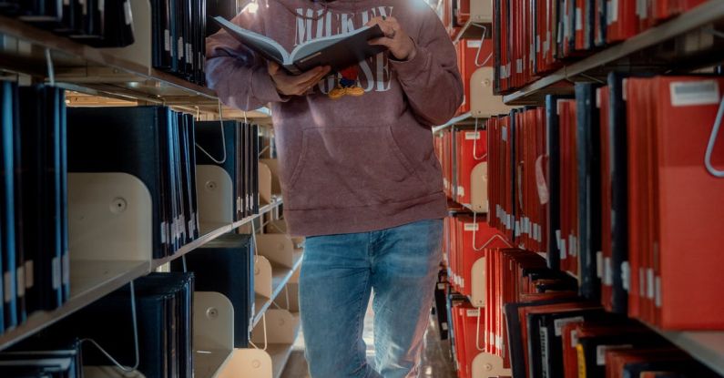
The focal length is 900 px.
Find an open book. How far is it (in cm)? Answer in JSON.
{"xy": [311, 49], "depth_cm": 179.2}
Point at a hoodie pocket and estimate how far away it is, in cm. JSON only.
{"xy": [352, 169], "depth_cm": 200.6}
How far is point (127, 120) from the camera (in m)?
1.824
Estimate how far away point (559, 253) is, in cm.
181.4
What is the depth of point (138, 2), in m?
1.821
